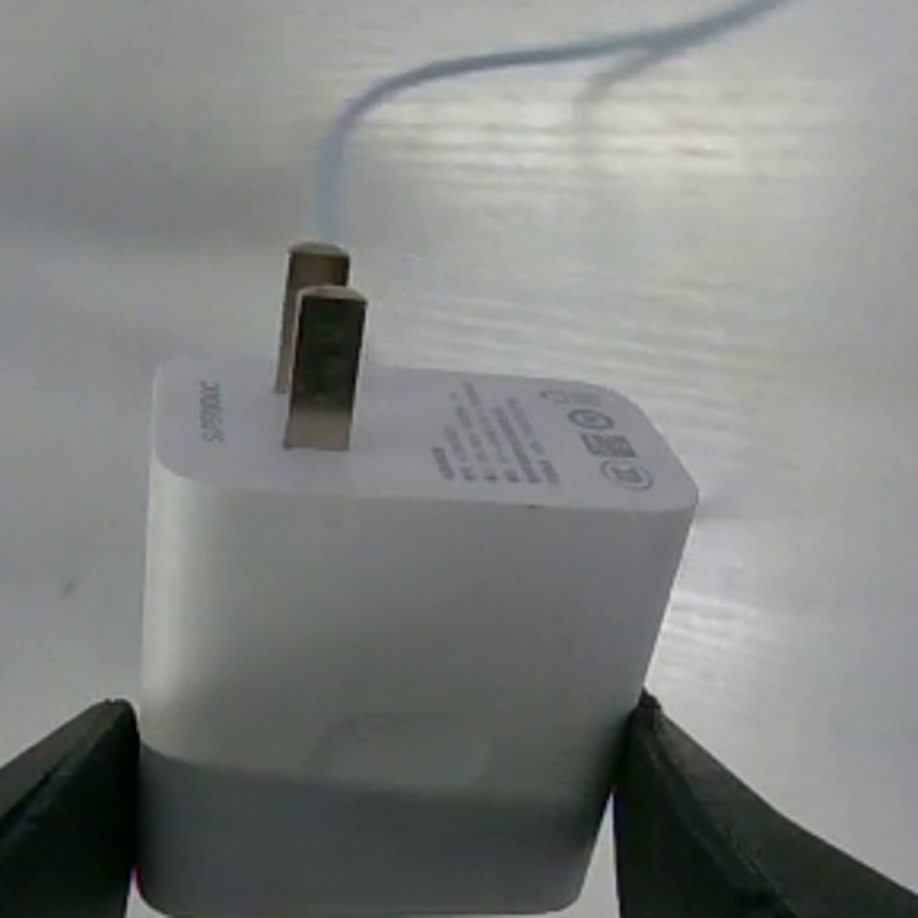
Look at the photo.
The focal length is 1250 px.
Please work out how wide the white charger block is. Reply in plain English.
Answer: Probably around 5 centimetres.
what depth is the white charger block at
Reply in plain English.
Answer: Roughly 12 centimetres from the viewpoint.
